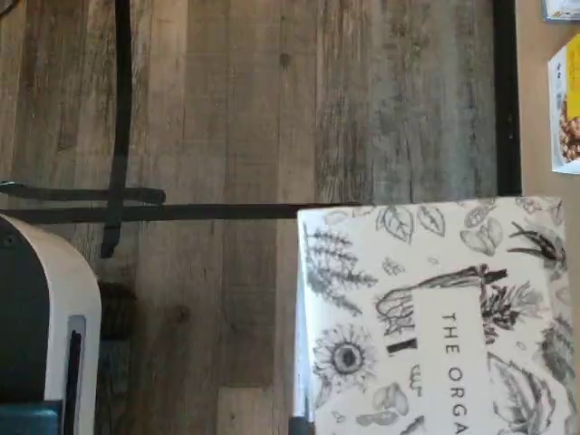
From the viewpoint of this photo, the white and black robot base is 32.9 cm away.
